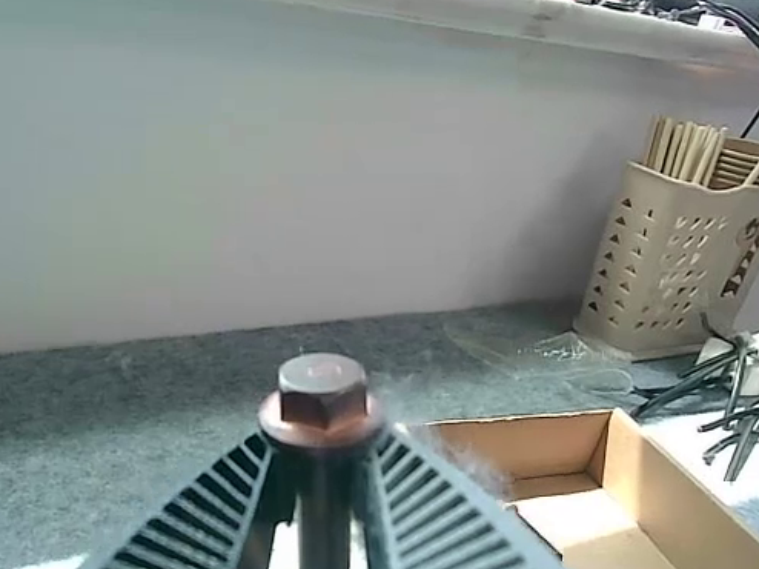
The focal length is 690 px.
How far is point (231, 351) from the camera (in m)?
0.512
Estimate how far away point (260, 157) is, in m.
0.486
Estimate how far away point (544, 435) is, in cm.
41.4
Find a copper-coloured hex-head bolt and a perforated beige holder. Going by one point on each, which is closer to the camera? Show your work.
Copper-coloured hex-head bolt: pixel (320, 406), depth ~ 12.1 cm
Perforated beige holder: pixel (686, 245), depth ~ 56.2 cm
Comparison: 12.1 < 56.2
Answer: copper-coloured hex-head bolt
